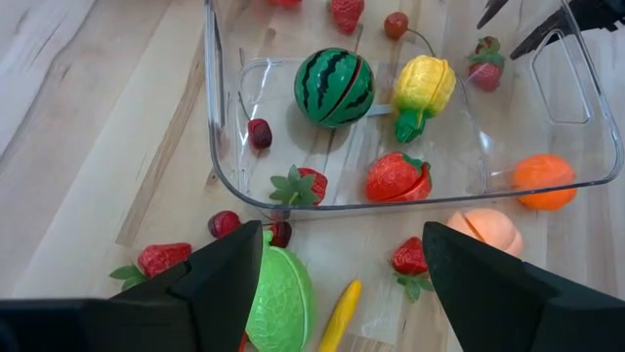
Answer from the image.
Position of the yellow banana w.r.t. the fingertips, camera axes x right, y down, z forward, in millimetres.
(8, 81, 123)
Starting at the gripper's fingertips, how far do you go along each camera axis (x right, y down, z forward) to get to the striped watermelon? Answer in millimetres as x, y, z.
(4, -85, 116)
